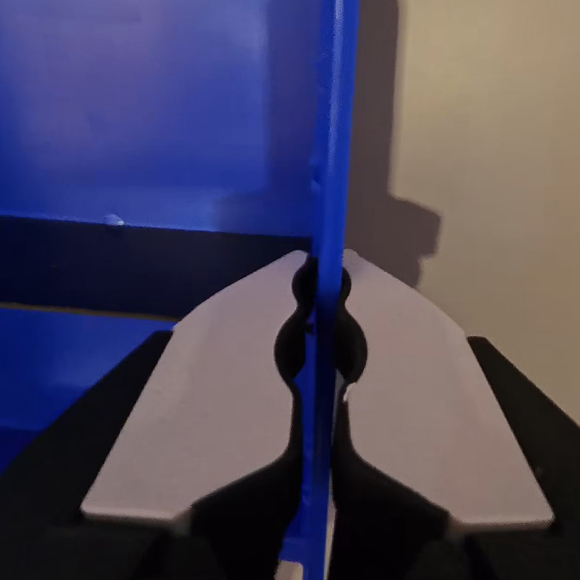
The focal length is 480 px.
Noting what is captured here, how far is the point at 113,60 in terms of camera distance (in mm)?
188

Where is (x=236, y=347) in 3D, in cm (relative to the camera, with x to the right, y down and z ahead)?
(-1.0, 1.1, 9.3)

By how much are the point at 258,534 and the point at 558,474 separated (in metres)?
0.045

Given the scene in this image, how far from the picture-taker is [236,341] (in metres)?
0.094

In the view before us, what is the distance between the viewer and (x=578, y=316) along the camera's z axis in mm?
206

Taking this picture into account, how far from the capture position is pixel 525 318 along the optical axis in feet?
0.692

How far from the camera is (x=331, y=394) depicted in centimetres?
12.7

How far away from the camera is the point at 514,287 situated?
0.206 meters

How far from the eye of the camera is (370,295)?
0.107 m

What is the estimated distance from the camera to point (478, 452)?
0.070m

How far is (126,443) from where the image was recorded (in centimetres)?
7.4

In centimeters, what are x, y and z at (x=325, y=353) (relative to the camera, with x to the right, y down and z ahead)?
(0.9, 1.7, 12.3)

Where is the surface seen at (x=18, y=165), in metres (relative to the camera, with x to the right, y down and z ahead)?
(-0.113, -0.052, 0.212)
